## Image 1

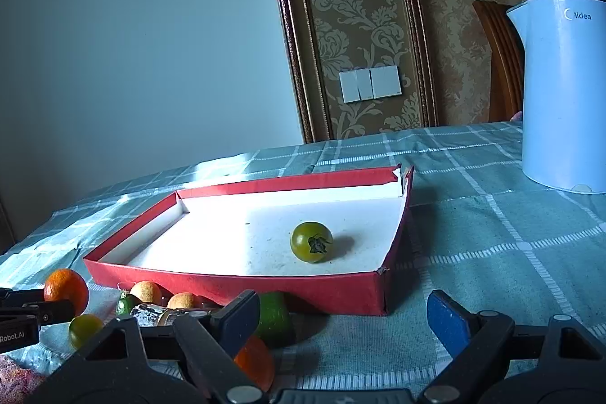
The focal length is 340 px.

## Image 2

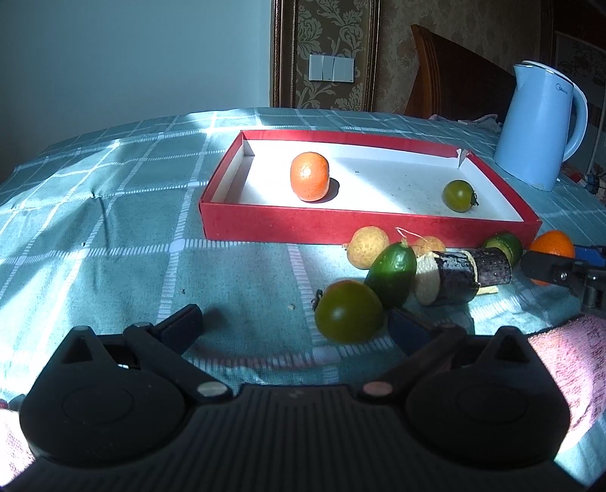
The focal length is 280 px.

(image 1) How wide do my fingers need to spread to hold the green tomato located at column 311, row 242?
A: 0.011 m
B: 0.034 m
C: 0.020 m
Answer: B
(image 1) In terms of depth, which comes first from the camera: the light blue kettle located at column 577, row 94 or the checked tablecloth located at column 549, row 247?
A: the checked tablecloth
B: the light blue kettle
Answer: A
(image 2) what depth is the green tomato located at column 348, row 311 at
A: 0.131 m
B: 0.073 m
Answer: A
